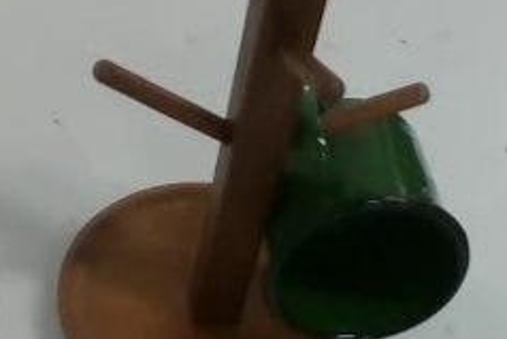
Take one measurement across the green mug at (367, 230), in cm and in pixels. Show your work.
Real size ≈ 8.6 cm
Edges: (278, 205), (467, 258)
Size in the image = sqrt((467 - 278)^2 + (258 - 205)^2) = 196 px
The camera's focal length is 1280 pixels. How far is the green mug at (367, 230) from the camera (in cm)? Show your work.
Depth = focal length * real size / size in the image = 1280 * 8.6 / 196 = 56.2 cm
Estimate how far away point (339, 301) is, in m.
0.59
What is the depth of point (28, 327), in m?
0.62
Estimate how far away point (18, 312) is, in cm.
61.9
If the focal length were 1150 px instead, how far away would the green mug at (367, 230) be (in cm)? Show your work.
Depth = focal length * real size / size in the image = 1150 * 8.6 / 196 = 50.5 cm
